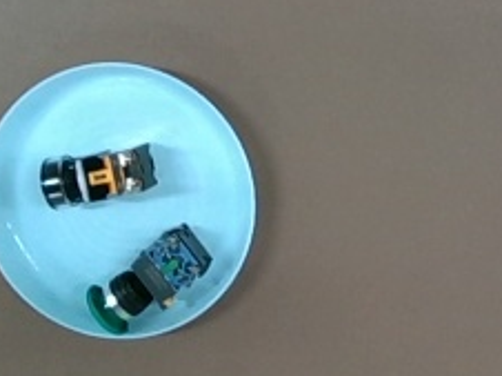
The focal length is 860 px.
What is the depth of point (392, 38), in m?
0.563
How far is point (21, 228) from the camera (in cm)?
58.6
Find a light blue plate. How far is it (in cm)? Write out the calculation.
Pixel: (109, 103)
Edge pixels: (18, 101), (216, 300)
Span in the image = sqrt((216 - 18)^2 + (300 - 101)^2) = 281 px
True span: about 18.5 cm
Distance = focal length * true span / span in the image = 860 * 18.5 / 281 = 56.6 cm
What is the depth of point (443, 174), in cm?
57.1
